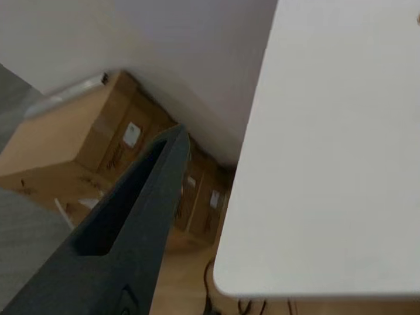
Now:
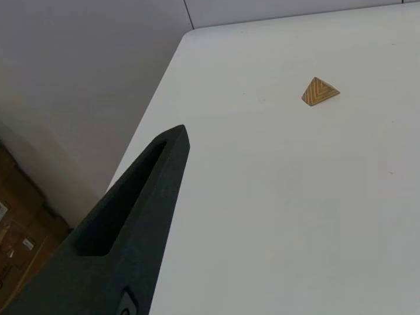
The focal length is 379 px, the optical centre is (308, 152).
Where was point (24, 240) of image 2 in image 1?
[188, 178]
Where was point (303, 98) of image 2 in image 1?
[419, 20]
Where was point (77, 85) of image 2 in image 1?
[201, 41]
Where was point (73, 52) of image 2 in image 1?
[192, 11]
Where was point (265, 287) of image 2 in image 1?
[398, 229]
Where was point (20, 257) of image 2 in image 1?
[188, 192]
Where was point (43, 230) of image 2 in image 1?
[200, 169]
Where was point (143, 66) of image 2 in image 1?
[253, 11]
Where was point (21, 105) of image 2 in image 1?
[162, 66]
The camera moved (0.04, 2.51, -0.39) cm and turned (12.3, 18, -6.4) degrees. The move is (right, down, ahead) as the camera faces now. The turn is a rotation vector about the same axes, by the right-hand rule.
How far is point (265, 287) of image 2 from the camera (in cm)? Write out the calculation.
Match in image 1: (398, 229)
Lens distortion: small
With the camera's turn undone = (398, 229) rotated by (-12.3, -18, 6.4) degrees = (265, 320)
Disparity in y = 320 - 287 = 33 px
Pixels from centre = 320 - 152 = 168 px
Depth = (focal length · move down - pixels from centre · move ahead) / disparity = (379 · 2.51 - 168 · (-0.39)) / 33 = (951.29 - (-65.52)) / 33 = 1016.81 / 33 = 30.8 cm
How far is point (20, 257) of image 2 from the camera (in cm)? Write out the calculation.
Match in image 1: (188, 192)
Lens distortion: too large to triangulate
Depth by eye ≈ 102.6 cm
